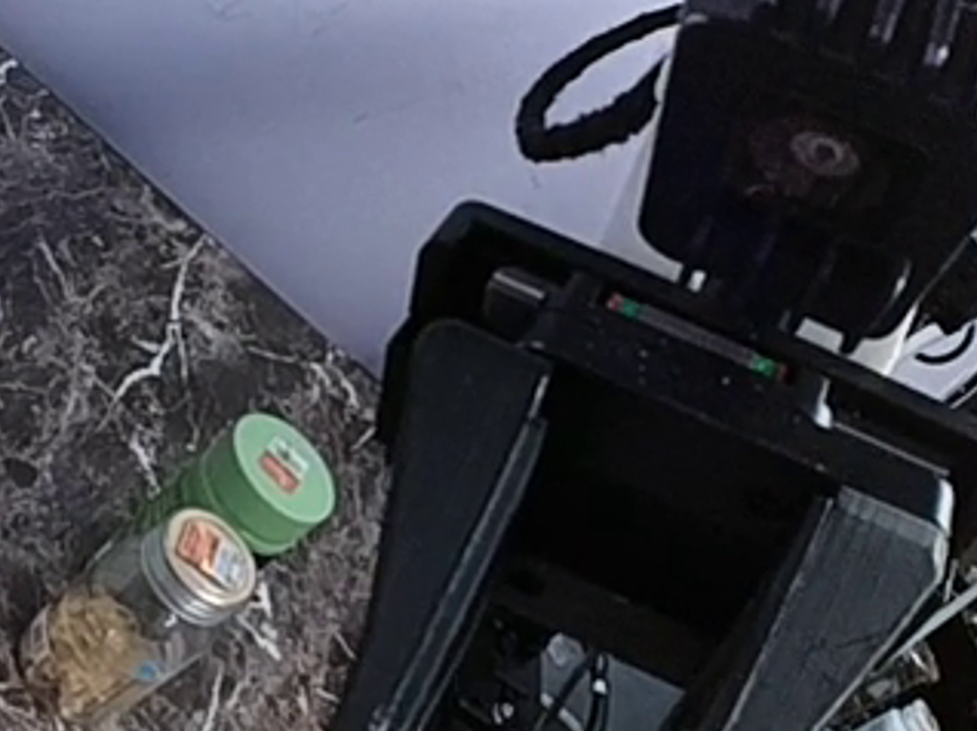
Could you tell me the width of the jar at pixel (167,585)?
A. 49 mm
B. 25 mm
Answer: A
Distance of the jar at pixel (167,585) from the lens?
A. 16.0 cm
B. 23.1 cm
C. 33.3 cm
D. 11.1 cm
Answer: C
